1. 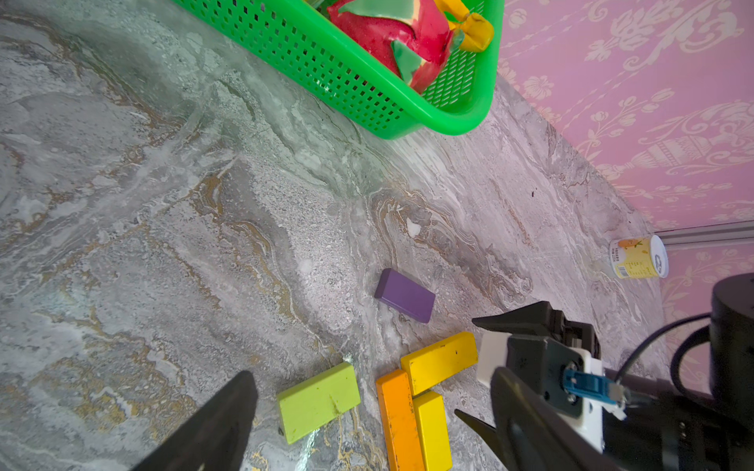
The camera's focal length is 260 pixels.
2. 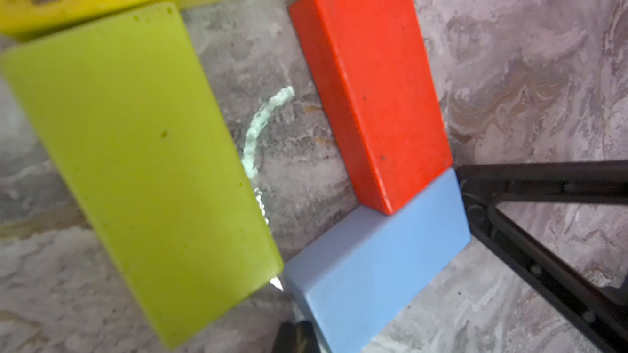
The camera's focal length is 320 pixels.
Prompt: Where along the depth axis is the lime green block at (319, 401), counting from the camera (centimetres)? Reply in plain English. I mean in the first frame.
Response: The lime green block at (319, 401) appears at a camera distance of 20.0cm.

